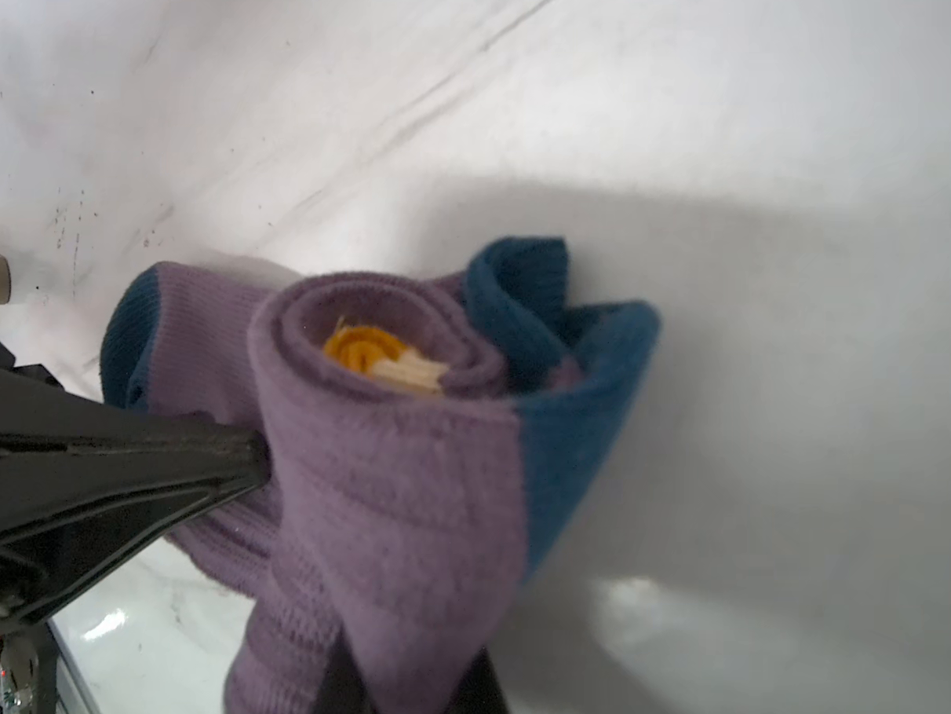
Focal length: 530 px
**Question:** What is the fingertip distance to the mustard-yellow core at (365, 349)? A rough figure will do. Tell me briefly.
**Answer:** The separation between the fingertips and the mustard-yellow core at (365, 349) measures 0.05 meters.

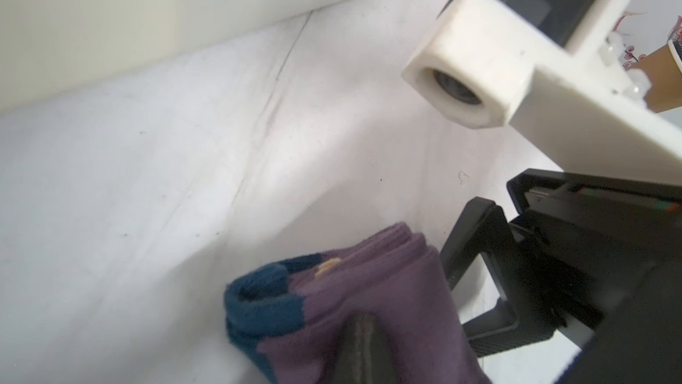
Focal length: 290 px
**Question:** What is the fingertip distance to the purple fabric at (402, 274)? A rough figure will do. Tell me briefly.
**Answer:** The separation between the fingertips and the purple fabric at (402, 274) measures 0.02 meters.

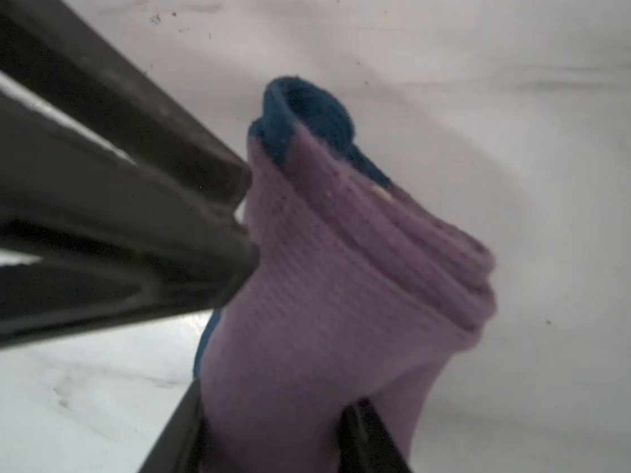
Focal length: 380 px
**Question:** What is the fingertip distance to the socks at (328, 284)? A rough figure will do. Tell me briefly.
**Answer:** The separation between the fingertips and the socks at (328, 284) measures 0.05 meters.

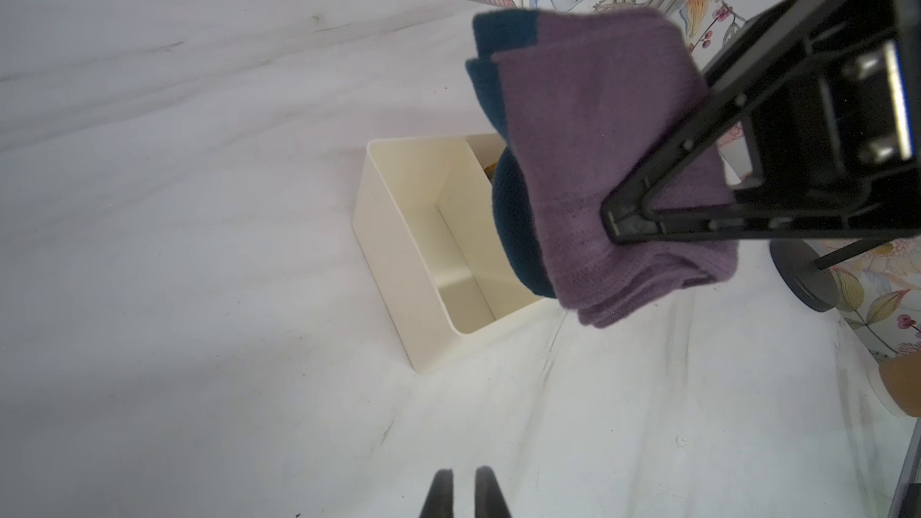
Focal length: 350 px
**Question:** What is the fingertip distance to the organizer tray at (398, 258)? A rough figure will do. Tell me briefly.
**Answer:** The separation between the fingertips and the organizer tray at (398, 258) measures 0.13 meters.

